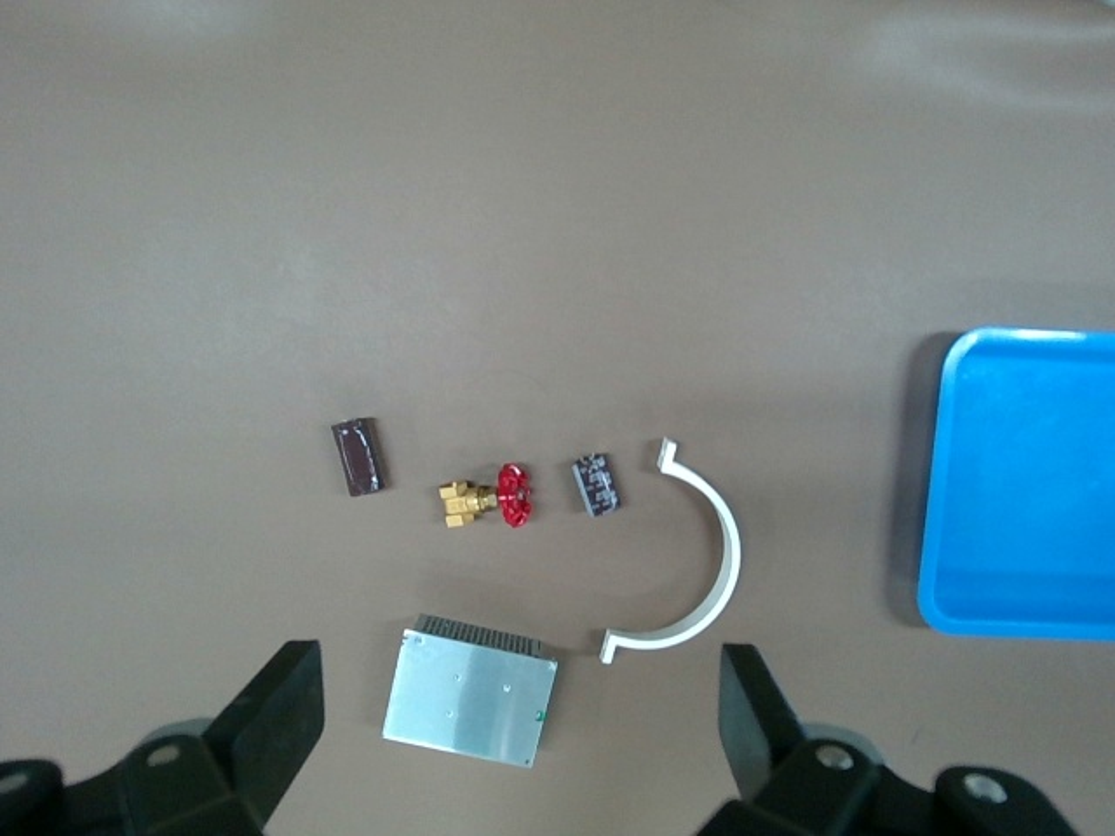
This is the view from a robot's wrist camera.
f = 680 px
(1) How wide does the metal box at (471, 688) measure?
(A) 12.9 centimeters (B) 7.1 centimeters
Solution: (A)
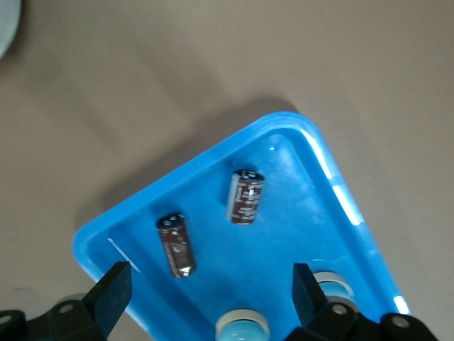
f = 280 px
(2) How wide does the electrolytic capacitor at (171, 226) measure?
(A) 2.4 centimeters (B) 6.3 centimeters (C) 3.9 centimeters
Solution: (A)
